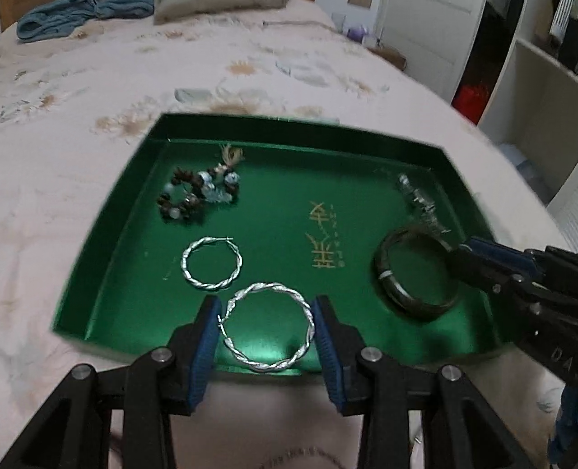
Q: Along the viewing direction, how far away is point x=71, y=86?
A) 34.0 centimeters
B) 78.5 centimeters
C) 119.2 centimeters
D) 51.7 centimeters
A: A
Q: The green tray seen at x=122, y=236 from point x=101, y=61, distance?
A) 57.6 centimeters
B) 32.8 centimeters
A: A
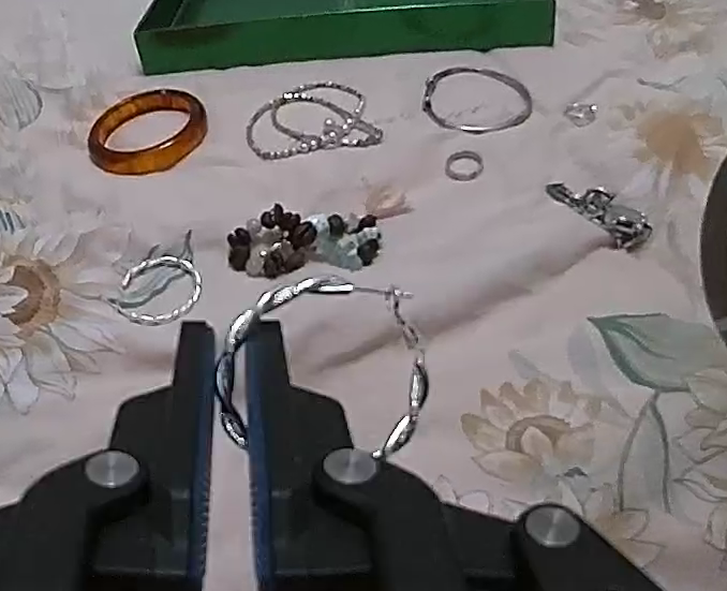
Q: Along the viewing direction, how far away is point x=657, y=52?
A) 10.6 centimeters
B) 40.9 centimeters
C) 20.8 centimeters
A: B
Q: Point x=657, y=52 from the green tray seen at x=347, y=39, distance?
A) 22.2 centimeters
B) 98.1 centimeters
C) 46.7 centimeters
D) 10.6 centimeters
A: A
